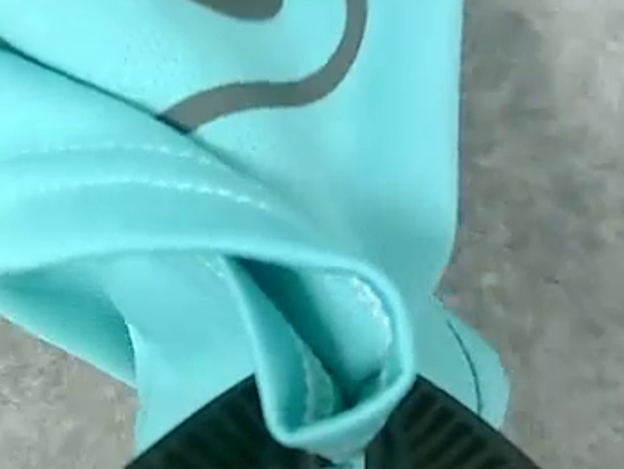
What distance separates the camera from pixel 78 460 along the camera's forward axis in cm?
23.9

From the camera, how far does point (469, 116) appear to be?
0.23 metres

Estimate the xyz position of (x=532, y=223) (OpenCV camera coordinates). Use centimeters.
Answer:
(6.4, -0.3, 23.5)

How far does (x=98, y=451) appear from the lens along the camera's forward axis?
0.783 ft

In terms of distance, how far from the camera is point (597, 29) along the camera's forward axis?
0.22 m

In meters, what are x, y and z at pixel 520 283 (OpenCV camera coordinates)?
(0.062, 0.015, 0.240)

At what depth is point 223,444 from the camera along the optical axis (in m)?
0.11

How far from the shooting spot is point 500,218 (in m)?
0.23

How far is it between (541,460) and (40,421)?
0.15 meters

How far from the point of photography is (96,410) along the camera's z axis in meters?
0.23

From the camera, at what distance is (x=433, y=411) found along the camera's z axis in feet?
0.38
